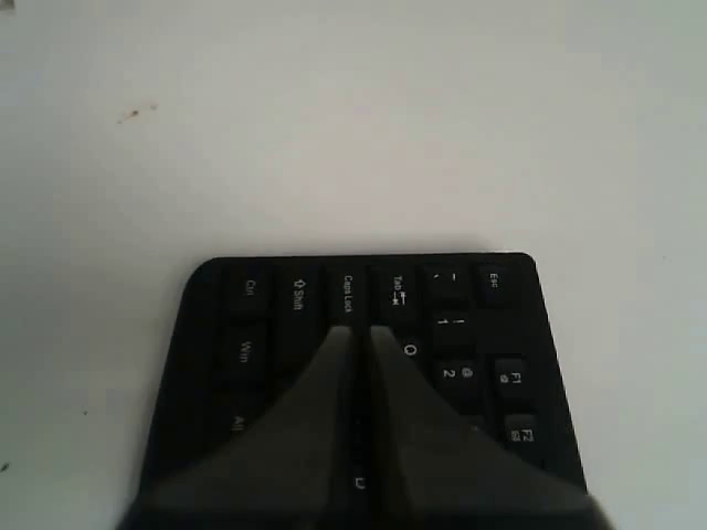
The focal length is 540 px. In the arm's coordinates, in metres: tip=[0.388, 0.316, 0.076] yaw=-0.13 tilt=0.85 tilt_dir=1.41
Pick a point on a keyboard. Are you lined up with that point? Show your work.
Keyboard: pixel (255, 330)
Spot straight below the gripper: (341, 448)
Offset right in the picture ≈ -0.032 m
Offset up in the picture ≈ 0.036 m
Picture right, in the arm's axes = (cos(yaw), sin(yaw)) = (cos(-0.13), sin(-0.13)) = (0.992, -0.130)
Picture up, in the arm's axes = (-sin(yaw), cos(yaw)) = (0.130, 0.992)
Move = offset right · picture right + offset up · picture up = -0.032 · (0.992, -0.130) + 0.036 · (0.130, 0.992) = (-0.027, 0.040) m
Goal = tip + move = (0.388, 0.316) + (-0.027, 0.040) = (0.361, 0.356) m
Length of the move = √((-0.027)² + 0.040²) = 0.048 m
Lined up (within 0.02 m)? 0.048 ≥ 0.02, so no
